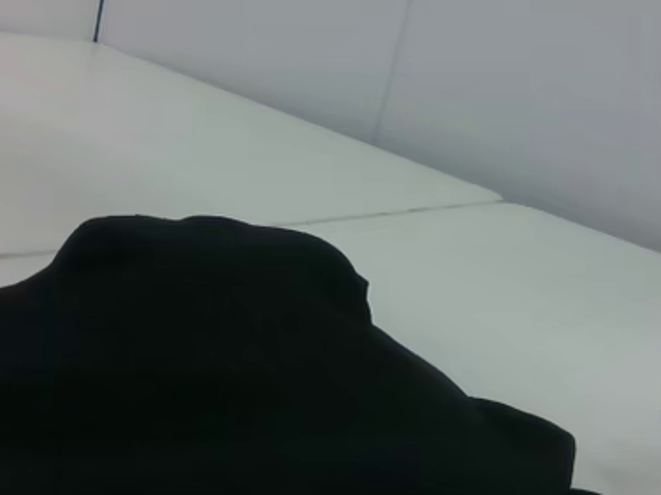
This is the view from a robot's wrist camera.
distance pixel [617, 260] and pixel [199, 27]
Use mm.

539 mm

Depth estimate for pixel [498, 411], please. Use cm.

46.3 cm

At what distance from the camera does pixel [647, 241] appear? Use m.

0.938 m

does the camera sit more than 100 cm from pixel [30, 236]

Nope

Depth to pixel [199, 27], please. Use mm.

1154 mm

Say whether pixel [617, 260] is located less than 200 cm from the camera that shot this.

Yep

